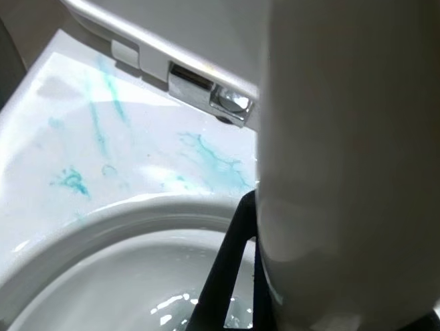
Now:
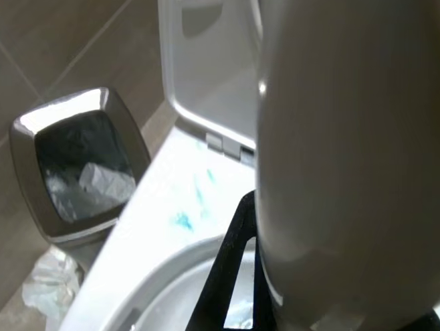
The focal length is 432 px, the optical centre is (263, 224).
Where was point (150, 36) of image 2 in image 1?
out of view
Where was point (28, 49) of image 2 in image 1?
out of view
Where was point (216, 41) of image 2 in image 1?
out of view
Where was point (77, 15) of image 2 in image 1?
out of view
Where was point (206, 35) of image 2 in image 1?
out of view
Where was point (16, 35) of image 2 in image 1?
out of view
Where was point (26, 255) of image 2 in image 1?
out of view
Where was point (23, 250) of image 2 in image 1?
out of view
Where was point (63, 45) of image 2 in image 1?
out of view
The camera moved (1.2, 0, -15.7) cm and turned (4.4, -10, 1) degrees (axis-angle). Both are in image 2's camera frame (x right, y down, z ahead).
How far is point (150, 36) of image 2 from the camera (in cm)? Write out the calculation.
Match in image 1: out of view, so can't triangulate
Estimated depth ≈ 82.4 cm
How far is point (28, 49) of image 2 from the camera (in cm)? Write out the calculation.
Match in image 1: out of view, so can't triangulate
Estimated depth ≈ 60.7 cm
